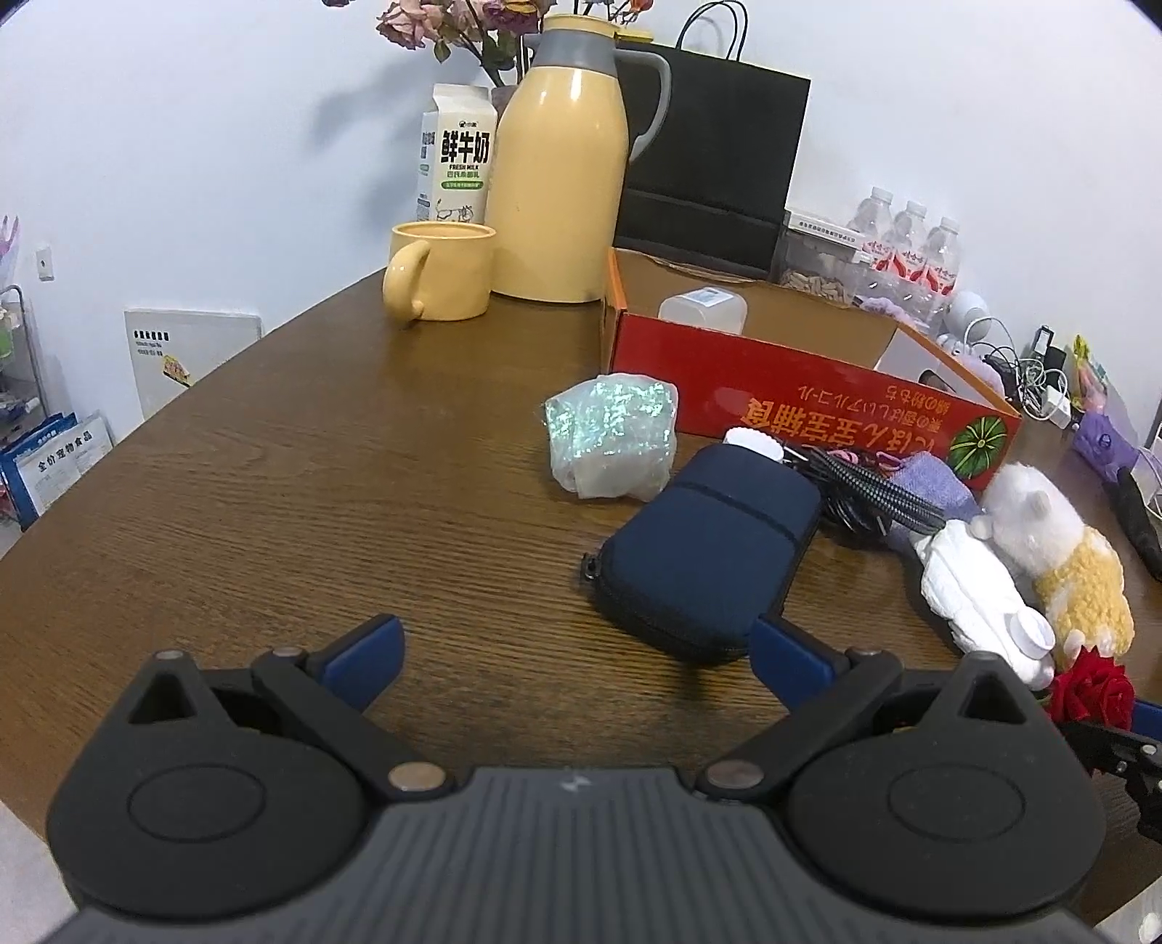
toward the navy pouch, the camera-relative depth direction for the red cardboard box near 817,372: closer
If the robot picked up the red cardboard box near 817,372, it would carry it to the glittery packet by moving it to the left in the frame.
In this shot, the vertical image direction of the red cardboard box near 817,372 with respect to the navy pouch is up.
